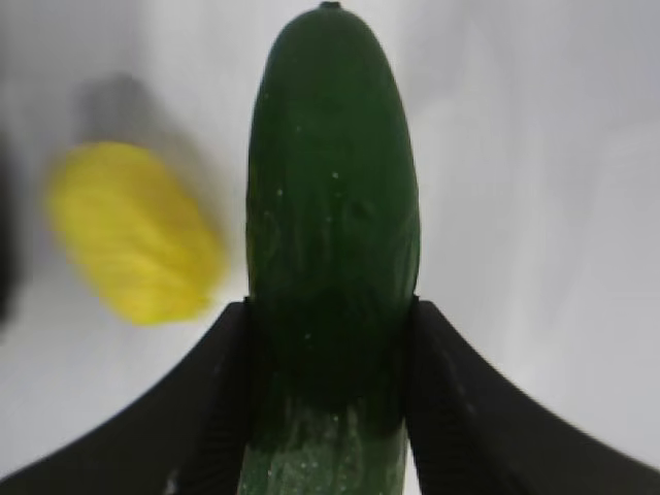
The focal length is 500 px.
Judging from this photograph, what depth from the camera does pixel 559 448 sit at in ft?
0.211

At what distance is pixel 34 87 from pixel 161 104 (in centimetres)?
5.7

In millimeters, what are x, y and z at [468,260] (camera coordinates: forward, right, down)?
(197, 53, 12)

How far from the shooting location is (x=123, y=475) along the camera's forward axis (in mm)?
58

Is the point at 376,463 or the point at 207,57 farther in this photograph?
the point at 207,57

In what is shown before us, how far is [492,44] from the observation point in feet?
0.587

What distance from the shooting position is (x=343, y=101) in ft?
0.334

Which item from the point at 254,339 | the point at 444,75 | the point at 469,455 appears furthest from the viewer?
the point at 444,75

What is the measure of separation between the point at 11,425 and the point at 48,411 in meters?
0.026

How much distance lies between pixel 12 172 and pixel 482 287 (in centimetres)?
20.8

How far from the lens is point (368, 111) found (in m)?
0.104

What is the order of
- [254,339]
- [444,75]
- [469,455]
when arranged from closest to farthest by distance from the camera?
[469,455]
[254,339]
[444,75]

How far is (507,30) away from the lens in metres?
0.177

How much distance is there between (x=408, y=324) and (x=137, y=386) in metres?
0.178

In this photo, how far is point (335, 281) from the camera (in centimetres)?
10.4

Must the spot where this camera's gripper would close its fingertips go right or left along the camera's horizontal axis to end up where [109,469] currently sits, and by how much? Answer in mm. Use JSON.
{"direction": "left", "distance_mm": 25}

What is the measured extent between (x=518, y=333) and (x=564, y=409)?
3.6cm

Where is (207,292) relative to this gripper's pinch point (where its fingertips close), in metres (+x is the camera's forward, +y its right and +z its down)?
(0.057, -0.043, -0.003)

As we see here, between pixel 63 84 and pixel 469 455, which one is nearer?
pixel 469 455

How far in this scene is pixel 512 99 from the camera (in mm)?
182

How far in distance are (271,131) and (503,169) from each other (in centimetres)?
11.3

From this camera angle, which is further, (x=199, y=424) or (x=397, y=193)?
(x=397, y=193)

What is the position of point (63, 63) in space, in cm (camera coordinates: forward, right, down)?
(20.9, -11.0, -6.8)

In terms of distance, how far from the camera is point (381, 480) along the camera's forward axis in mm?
116

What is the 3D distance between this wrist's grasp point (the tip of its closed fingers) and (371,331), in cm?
1.7

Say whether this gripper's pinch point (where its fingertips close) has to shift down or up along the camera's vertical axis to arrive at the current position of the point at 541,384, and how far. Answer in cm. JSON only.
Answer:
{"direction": "down", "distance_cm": 3.6}

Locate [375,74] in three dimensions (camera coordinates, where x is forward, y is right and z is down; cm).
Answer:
(10.6, 0.9, -3.2)
